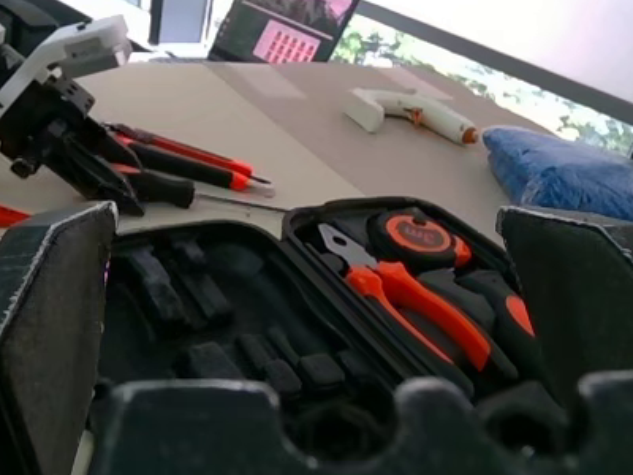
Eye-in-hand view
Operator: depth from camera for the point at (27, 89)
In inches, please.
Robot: 14.2 inches
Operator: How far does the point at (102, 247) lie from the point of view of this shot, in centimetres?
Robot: 9.5 centimetres
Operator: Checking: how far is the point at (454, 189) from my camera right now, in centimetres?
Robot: 59.2 centimetres
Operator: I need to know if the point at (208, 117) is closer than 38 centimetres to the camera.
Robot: no
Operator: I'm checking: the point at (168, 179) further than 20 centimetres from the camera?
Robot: yes
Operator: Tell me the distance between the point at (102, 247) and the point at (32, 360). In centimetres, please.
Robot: 3.4 centimetres
